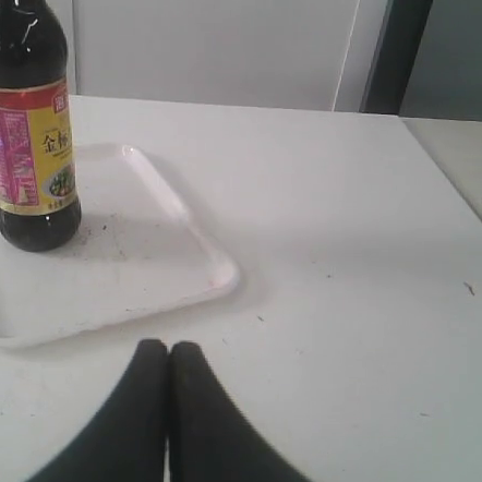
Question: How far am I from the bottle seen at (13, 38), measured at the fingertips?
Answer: 26.8 centimeters.

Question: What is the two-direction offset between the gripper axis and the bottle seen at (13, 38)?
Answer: Left by 8.9 centimeters and up by 7.1 centimeters.

